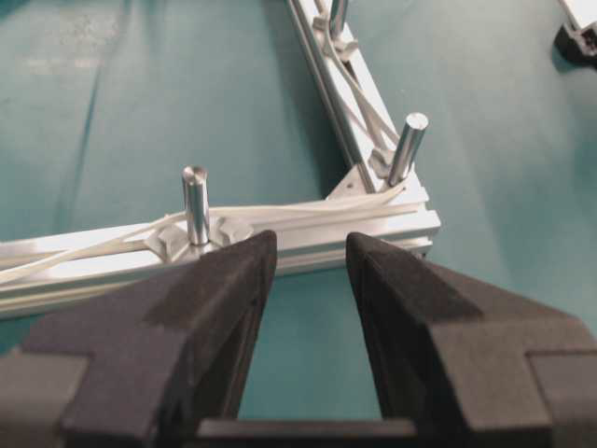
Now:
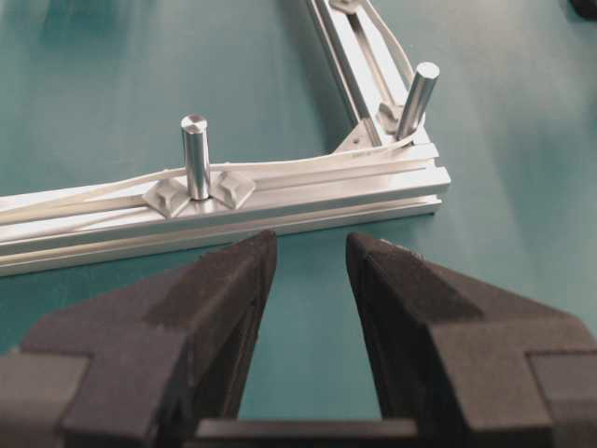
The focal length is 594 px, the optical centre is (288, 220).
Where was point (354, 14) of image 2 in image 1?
[348, 62]
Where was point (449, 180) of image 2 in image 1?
[439, 224]
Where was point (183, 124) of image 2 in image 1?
[183, 174]
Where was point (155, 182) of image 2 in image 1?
[156, 228]
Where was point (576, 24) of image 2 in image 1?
[562, 70]
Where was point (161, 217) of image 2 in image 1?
[162, 262]
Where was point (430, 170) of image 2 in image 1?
[421, 213]
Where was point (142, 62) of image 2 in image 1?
[142, 106]
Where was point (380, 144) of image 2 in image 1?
[372, 188]
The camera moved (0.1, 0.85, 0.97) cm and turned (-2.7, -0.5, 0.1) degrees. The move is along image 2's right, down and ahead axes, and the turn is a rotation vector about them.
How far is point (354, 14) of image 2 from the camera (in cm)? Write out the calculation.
In image 1: (348, 62)
Lens distortion: small
Without the rotation = (348, 62) rotated by (2.7, 0.5, -0.1) degrees = (354, 31)
Disparity in y = 31 - 14 = 17 px
Pixels from centre = 31 - 220 = -189 px
Depth = (focal length * move down - pixels from centre * move ahead) / disparity = (594 * 0.85 - (-189) * 0.97) / 17 = (504.9 - (-183.33)) / 17 = 688.23 / 17 = 40.5 cm
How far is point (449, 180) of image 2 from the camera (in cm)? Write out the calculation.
In image 1: (439, 224)
Lens distortion: small
Without the rotation = (439, 224) rotated by (2.7, 0.5, -0.1) degrees = (445, 196)
Disparity in y = 196 - 180 = 16 px
Pixels from centre = 196 - 220 = -24 px
Depth = (focal length * move down - pixels from centre * move ahead) / disparity = (594 * 0.85 - (-24) * 0.97) / 16 = (504.9 - (-23.28)) / 16 = 528.18 / 16 = 33.0 cm
